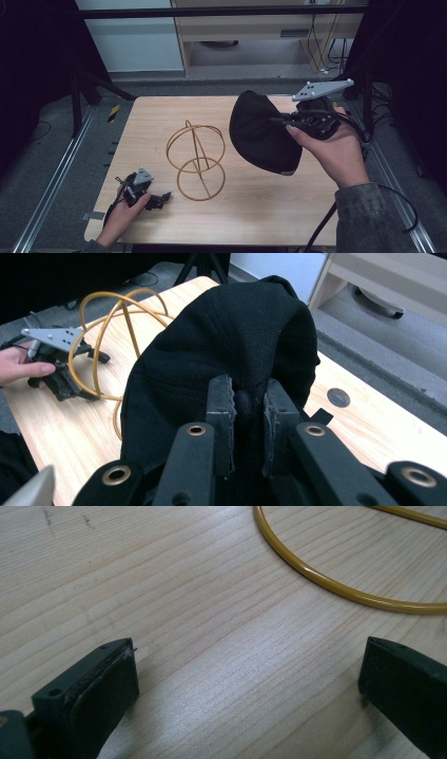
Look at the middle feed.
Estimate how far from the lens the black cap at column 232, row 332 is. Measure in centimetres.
12.3
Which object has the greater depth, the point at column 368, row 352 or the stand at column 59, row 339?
point at column 368, row 352
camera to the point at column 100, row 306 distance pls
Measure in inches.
61.0
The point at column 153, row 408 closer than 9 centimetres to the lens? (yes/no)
No
